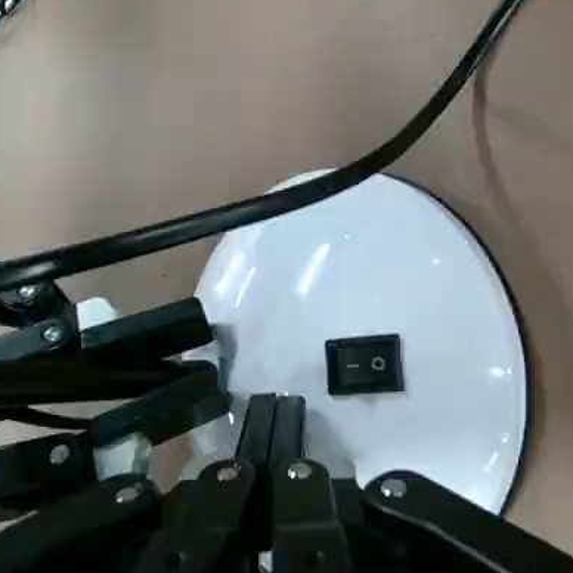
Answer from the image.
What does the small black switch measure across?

Approximately 16 mm

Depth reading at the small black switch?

Approximately 172 mm

